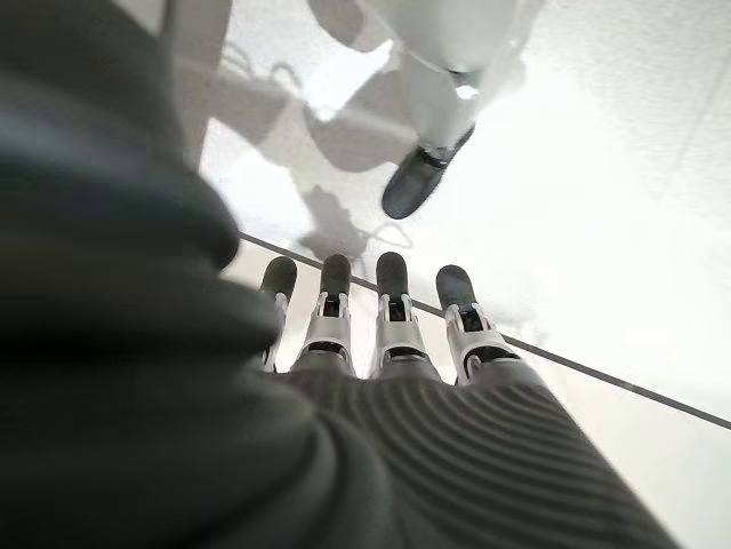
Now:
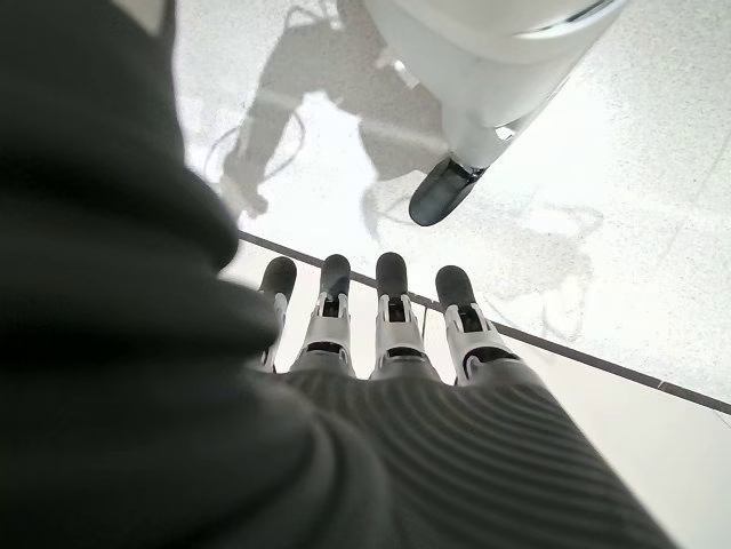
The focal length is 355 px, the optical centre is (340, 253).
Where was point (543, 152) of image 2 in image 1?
[512, 145]
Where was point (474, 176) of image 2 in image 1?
[443, 163]
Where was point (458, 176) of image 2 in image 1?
[427, 164]
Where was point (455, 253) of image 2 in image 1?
[424, 246]
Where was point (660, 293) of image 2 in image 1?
[627, 291]
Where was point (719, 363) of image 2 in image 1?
[685, 365]
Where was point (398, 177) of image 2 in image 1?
[370, 169]
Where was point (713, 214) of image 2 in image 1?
[677, 212]
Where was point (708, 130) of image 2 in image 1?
[671, 128]
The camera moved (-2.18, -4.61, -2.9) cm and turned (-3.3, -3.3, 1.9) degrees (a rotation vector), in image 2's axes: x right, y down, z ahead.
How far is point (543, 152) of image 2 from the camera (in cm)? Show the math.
Same point in image 1: (512, 145)
Lens distortion: small
With the camera's turn undone = (512, 145) rotated by (3.3, 3.3, -1.9) degrees = (538, 112)
Shift in y = 112 - 152 = -40 px
Pixels from centre = 112 - 253 = -141 px
Depth = (focal length * move down - pixels from centre * move ahead) / shift = (355 * (-4.61) - (-141) * (-2.9)) / (-40) = (-1636.55 - 408.9) / (-40) = -2045.45 / (-40) = 51.1 cm
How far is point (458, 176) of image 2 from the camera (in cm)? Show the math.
Same point in image 1: (427, 164)
Lens distortion: small
With the camera's turn undone = (427, 164) rotated by (3.3, 3.3, -1.9) degrees = (447, 137)
Shift in y = 137 - 176 = -39 px
Pixels from centre = 137 - 253 = -116 px
Depth = (focal length * move down - pixels from centre * move ahead) / shift = (355 * (-4.61) - (-116) * (-2.9)) / (-39) = (-1636.55 - 336.4) / (-39) = -1972.95 / (-39) = 50.6 cm
